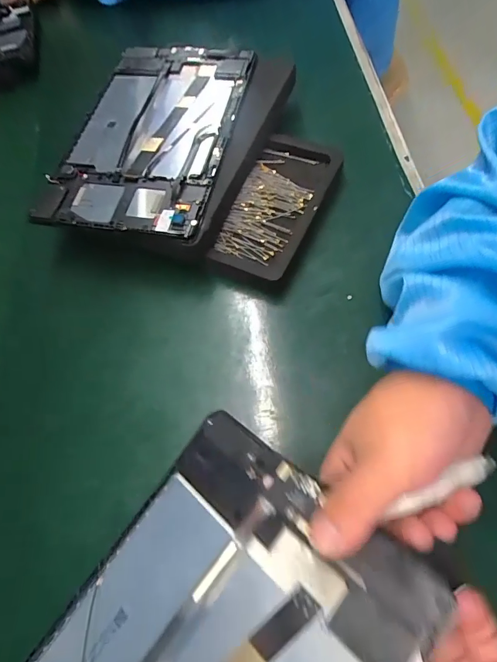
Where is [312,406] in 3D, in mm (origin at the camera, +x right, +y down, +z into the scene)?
(47, 56, 295)

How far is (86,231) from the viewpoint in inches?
12.81

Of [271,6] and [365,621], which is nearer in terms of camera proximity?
[365,621]

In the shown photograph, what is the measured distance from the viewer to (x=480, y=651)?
0.597 feet

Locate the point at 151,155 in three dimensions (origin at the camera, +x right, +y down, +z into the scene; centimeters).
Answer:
(-8.7, -15.8, 35.6)

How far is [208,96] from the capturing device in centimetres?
38.4

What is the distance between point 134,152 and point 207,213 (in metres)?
0.111

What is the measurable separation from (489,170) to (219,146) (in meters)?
0.214

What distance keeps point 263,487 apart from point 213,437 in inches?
1.67

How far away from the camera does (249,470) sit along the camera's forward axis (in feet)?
0.721

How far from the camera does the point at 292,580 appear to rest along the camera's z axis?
189 millimetres

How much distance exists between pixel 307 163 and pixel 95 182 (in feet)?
0.645

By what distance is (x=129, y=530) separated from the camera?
0.235 metres

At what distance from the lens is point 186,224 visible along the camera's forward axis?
12.39 inches

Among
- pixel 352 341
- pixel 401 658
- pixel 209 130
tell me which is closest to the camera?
pixel 401 658

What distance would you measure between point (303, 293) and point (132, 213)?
158 mm

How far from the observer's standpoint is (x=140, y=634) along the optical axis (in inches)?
7.93

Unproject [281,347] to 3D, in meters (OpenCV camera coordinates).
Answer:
(0.026, 0.013, 0.313)

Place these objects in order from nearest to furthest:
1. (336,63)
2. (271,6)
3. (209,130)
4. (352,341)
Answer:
1. (352,341)
2. (209,130)
3. (336,63)
4. (271,6)

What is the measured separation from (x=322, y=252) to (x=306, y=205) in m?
0.045

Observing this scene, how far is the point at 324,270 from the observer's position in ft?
1.126

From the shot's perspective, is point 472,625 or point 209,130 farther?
point 209,130

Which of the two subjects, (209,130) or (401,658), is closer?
(401,658)
